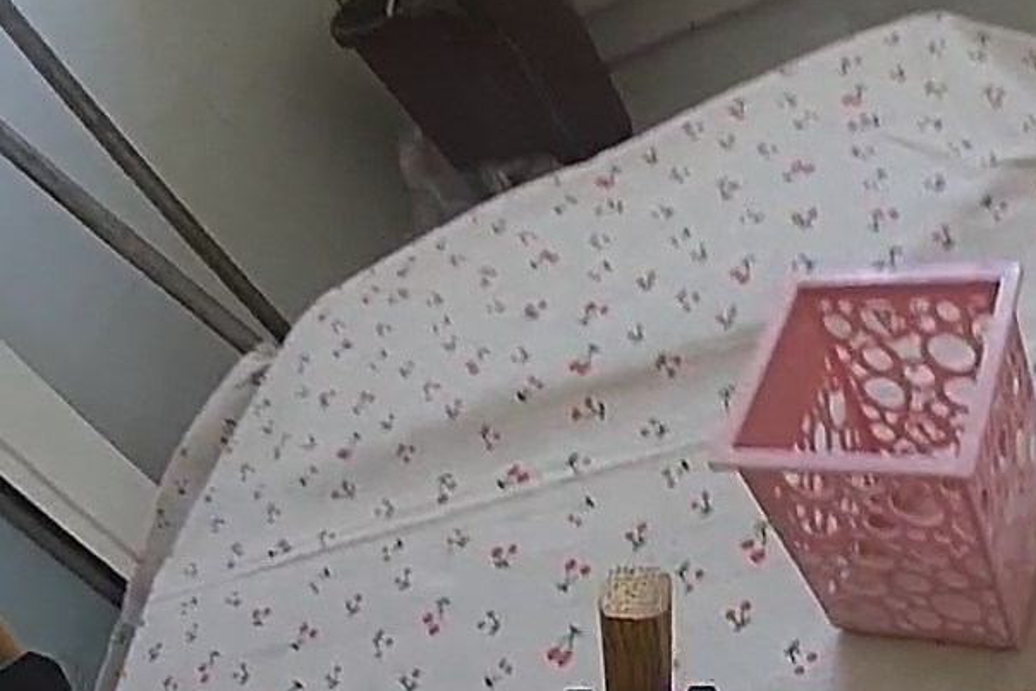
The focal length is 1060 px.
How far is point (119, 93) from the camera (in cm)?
84.4
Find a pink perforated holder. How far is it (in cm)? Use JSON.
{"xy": [950, 499], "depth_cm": 27.1}
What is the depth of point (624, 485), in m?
0.455
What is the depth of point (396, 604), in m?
0.476
